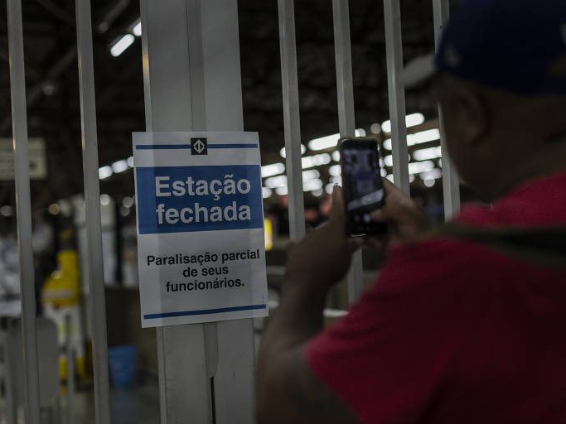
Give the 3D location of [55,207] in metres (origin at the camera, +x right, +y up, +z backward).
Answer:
(-7.12, 0.14, -20.24)

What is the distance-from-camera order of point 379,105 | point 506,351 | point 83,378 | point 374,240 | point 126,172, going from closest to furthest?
point 506,351 < point 374,240 < point 83,378 < point 379,105 < point 126,172

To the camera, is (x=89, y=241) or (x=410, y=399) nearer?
(x=410, y=399)

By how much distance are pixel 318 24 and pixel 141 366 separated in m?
5.89

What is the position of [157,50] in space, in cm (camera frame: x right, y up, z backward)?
(-35, 44, -177)

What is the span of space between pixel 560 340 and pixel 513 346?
6 cm

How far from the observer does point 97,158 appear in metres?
1.64

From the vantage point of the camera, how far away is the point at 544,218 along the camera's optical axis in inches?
34.4

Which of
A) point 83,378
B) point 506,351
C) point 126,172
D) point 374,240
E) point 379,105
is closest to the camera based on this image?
point 506,351

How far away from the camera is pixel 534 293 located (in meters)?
0.79

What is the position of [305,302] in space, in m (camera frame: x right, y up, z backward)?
(0.04, -0.16, -1.11)

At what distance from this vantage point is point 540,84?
88cm

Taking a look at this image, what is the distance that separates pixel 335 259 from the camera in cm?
120

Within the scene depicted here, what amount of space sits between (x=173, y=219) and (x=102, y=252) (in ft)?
0.69

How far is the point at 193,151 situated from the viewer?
1751 mm

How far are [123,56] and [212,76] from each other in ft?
36.5

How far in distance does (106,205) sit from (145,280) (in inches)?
1097

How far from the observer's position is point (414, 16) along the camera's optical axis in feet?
33.3

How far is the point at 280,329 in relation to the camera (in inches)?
41.3

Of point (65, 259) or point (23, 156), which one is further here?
point (65, 259)

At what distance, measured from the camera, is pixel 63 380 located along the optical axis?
30.0ft

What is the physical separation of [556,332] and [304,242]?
21.0 inches

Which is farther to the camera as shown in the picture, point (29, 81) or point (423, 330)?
point (29, 81)
